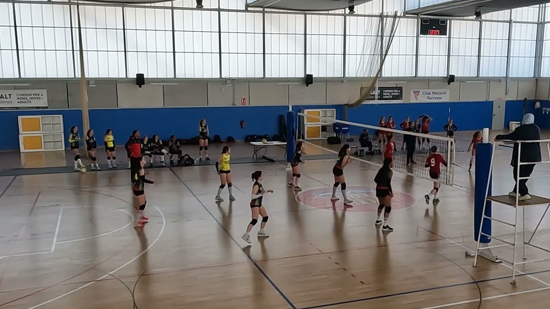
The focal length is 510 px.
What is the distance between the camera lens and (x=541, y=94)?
3923 cm

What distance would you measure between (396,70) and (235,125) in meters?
12.3

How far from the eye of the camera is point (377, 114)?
3529cm

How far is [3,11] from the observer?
1094 inches

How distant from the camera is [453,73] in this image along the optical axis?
122ft

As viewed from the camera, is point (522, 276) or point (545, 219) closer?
point (522, 276)

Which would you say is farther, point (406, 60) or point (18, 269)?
point (406, 60)

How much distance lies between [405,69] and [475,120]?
7.04 m

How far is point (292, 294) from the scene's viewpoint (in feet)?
28.0

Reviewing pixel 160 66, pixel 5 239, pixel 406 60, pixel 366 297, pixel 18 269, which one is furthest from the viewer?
pixel 406 60

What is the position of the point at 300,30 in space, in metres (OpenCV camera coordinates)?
(1.65, -7.95, 33.16)

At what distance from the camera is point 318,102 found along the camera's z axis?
33.3 m

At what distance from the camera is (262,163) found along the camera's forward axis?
22.9m

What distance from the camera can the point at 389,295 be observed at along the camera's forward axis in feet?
27.7

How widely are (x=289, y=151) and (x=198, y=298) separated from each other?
12.9 metres

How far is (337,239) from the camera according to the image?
38.0 ft

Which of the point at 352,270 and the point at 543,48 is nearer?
the point at 352,270

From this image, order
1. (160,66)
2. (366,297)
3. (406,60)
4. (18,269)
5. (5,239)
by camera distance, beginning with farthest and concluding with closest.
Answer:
(406,60) → (160,66) → (5,239) → (18,269) → (366,297)

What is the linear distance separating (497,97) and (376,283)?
110 ft

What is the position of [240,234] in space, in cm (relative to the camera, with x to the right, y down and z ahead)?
(-81, 189, 1206)

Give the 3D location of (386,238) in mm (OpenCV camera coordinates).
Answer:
(2554, 1924, 11596)

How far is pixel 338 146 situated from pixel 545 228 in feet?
57.2

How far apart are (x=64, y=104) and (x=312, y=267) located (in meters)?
23.0
